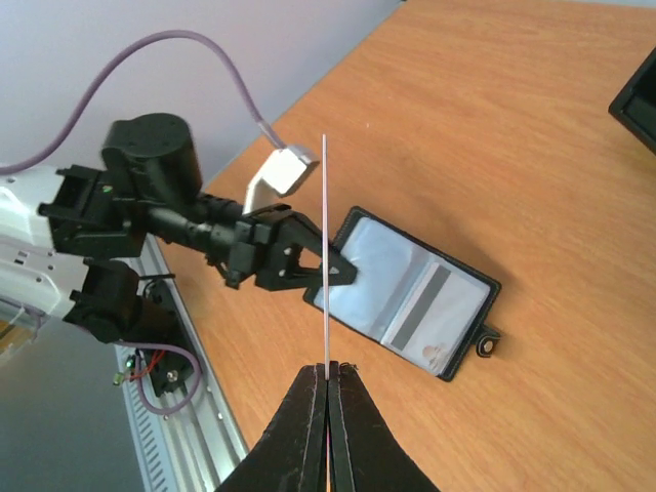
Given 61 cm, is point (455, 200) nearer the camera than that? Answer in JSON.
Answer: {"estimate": true}
